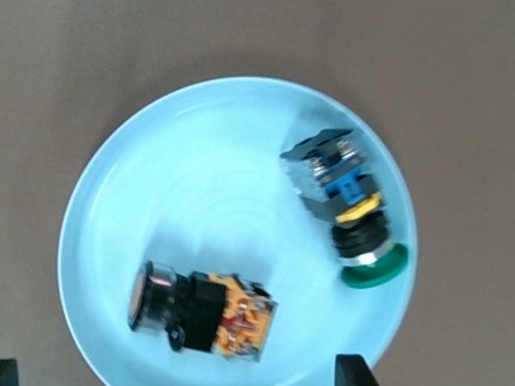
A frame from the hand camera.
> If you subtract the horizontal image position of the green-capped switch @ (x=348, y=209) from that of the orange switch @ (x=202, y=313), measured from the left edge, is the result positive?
no
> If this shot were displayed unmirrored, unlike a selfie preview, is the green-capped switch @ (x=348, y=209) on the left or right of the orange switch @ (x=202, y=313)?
right
